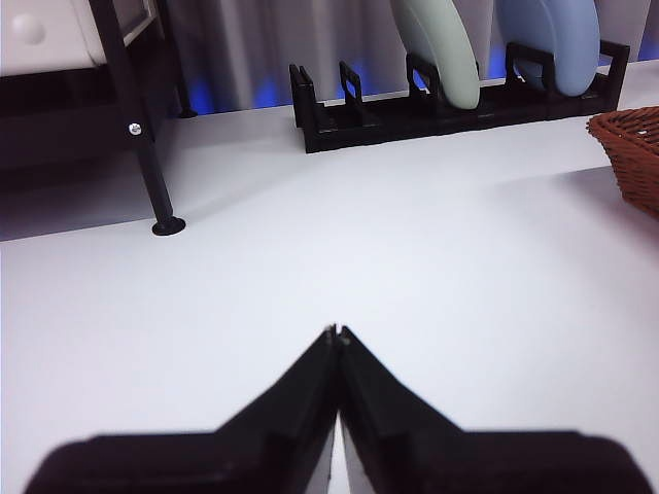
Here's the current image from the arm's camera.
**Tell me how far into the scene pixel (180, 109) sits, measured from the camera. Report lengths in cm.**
71.8 centimeters

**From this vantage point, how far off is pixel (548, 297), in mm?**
305 millimeters

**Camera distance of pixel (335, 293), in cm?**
32.4 centimeters

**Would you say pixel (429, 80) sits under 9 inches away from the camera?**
Nope

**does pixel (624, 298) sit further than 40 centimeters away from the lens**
Nope

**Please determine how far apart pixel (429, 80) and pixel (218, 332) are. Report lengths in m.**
0.411 meters

